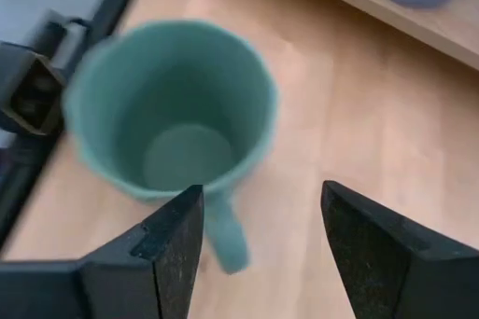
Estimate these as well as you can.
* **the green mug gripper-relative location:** Left by 5 cm, up by 2 cm, forward by 9 cm.
